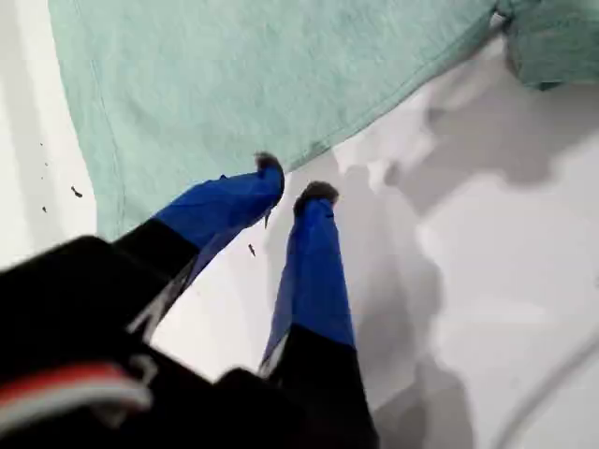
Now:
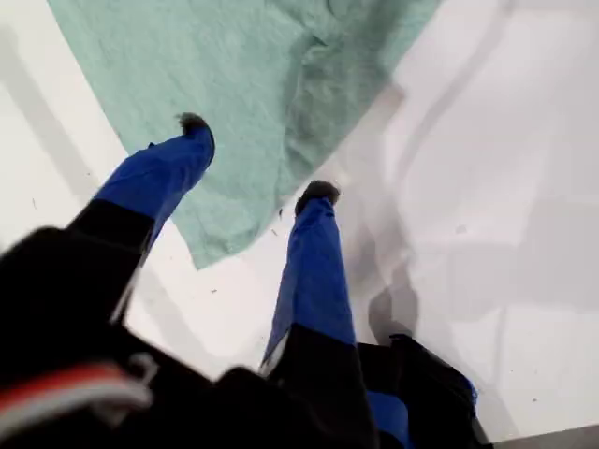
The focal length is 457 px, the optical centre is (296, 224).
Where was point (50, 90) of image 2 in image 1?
[22, 45]
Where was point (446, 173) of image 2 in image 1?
[537, 205]
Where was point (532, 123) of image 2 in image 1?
out of view
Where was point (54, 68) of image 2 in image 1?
[33, 19]
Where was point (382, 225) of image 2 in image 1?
[412, 285]
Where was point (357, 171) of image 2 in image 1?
[386, 190]
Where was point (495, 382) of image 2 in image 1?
out of view
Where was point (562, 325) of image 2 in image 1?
out of view
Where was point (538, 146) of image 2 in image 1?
out of view
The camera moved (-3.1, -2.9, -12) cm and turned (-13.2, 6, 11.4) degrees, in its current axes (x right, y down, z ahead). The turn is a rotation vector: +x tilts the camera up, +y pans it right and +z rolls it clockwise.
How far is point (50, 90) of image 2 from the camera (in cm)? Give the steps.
In image 1: (22, 45)
Lens distortion: small
With the camera's turn undone = (22, 45) rotated by (13.2, -6, -11.4) degrees = (-136, -33)
Parallax in x = -136 − 50 = -186 px
Pixels from centre = -136 − 296 = -432 px
Depth = (focal length × move right − pixels from centre × move ahead) / parallax = (457 × (-3.1) − (-432) × (-12)) / (-186) = (-1416.7 − 5184) / (-186) = -6600.7 / (-186) = 35.5 cm
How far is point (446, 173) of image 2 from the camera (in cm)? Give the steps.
In image 1: (537, 205)
Lens distortion: small
With the camera's turn undone = (537, 205) rotated by (13.2, -6, -11.4) degrees = (470, 57)
Parallax in y = 57 − 173 = -116 px
Pixels from centre = 57 − 224 = -167 px
Depth = (focal length × move down − pixels from centre × move ahead) / parallax = (457 × (-2.9) − (-167) × (-12)) / (-116) = (-1325.3 − 2004) / (-116) = -3329.3 / (-116) = 28.7 cm
